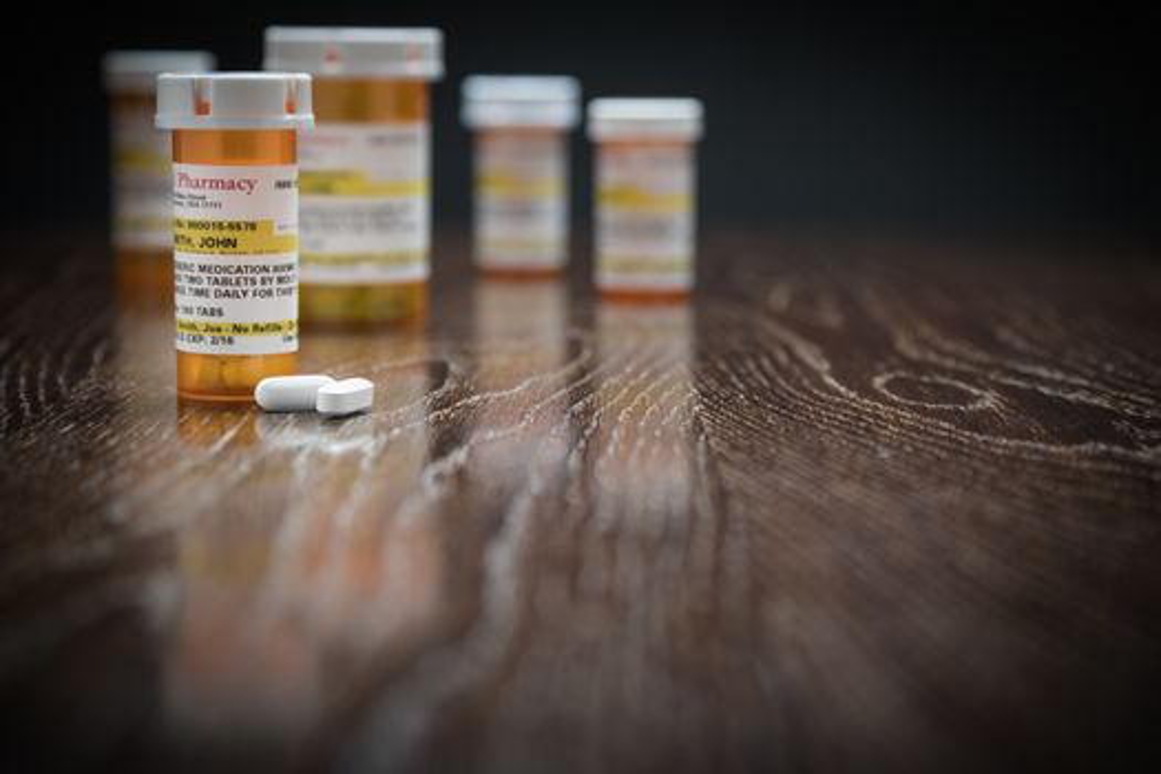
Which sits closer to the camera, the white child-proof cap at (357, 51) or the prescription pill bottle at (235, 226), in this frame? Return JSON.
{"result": "prescription pill bottle"}
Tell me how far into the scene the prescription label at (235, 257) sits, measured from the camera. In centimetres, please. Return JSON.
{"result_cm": 63.5}
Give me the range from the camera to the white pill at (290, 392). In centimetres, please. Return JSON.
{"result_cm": 63.5}
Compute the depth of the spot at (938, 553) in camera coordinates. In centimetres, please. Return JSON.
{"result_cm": 52.4}
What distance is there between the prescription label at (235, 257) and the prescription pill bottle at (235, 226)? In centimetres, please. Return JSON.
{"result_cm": 0.7}
